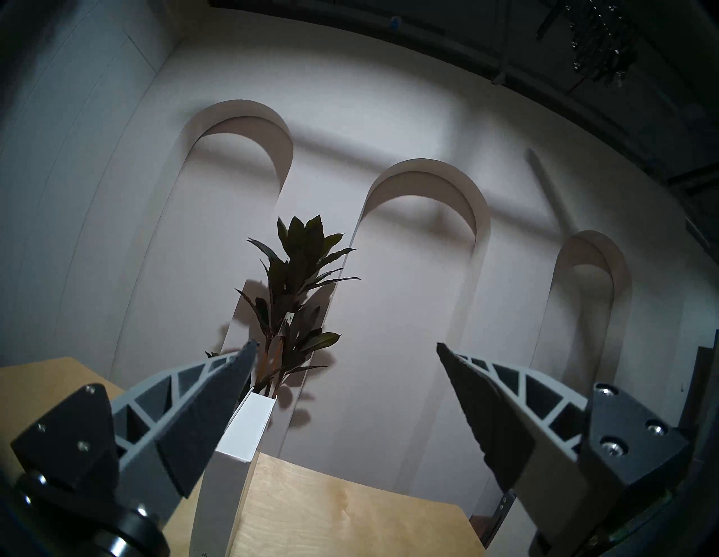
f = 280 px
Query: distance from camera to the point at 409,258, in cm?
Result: 178.8 cm, roughly.
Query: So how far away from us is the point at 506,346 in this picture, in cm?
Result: Somewhere near 157.2 cm.
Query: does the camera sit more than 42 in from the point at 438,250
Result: Yes.
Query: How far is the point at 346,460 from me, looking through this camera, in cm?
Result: The camera is 165.2 cm from the point at 346,460.
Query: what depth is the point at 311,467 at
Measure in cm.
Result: 163.9 cm from the camera.
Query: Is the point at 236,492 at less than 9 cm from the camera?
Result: No.
